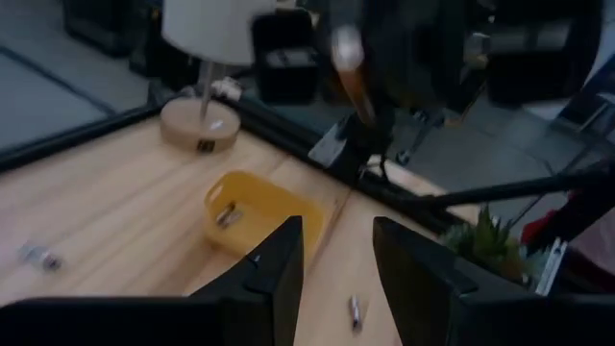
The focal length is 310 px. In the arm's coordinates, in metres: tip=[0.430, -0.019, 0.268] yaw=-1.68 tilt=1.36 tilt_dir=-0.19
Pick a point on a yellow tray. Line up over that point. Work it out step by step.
Yellow tray: at (251, 205)
Going straight down, the gripper lands: below the image
Gap right in the image ≈ -0.011 m
Gap up in the image ≈ 0.292 m
Image right, in the arm's axes = (cos(yaw), sin(yaw)) = (cos(-1.68), sin(-1.68)) = (-0.109, -0.994)
Image up, in the arm's axes = (-sin(yaw), cos(yaw)) = (0.994, -0.109)
Move = gap right · image right + gap up · image up = -0.011 · (-0.109, -0.994) + 0.292 · (0.994, -0.109) = (0.291, -0.021) m
Goal = tip + move = (0.430, -0.019) + (0.291, -0.021) = (0.721, -0.040) m
Distance to move = √(0.291² + (-0.021)²) = 0.292 m
Already lined up (within 0.02 m)? 0.292 ≥ 0.02, so no
